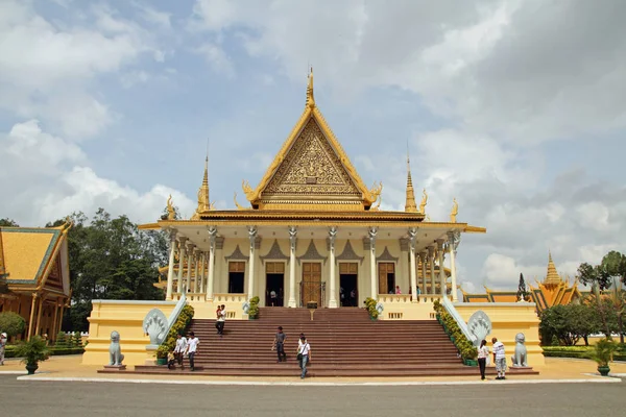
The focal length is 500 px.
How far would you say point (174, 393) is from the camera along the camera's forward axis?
32.6ft

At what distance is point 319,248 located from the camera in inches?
989

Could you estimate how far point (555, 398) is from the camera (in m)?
9.58

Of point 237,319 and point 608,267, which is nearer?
point 237,319

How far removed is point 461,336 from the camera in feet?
52.3

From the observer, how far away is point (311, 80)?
89.6 feet

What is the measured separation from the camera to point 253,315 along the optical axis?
18734mm

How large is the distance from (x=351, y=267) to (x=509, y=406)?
16576mm

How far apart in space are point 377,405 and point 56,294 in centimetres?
2588

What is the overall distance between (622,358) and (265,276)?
1599 cm

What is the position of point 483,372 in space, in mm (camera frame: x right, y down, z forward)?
(4437, 4274, 13031)

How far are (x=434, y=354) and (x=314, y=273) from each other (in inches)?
395

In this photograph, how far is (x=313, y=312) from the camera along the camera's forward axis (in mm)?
19750

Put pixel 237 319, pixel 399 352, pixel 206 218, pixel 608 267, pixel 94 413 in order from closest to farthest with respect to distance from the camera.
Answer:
pixel 94 413, pixel 399 352, pixel 237 319, pixel 206 218, pixel 608 267

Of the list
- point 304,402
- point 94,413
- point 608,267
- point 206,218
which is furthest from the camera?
point 608,267

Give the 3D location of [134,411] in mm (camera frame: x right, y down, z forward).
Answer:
(-2743, 3111, 7680)

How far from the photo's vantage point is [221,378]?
42.0 feet

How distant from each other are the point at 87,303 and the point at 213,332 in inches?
1150

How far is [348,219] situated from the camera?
2322 centimetres

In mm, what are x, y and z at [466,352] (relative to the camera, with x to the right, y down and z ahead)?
(4605, 4324, 14992)

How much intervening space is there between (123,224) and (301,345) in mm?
36649

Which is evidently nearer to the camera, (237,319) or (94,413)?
(94,413)

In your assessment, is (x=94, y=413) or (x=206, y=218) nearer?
(x=94, y=413)
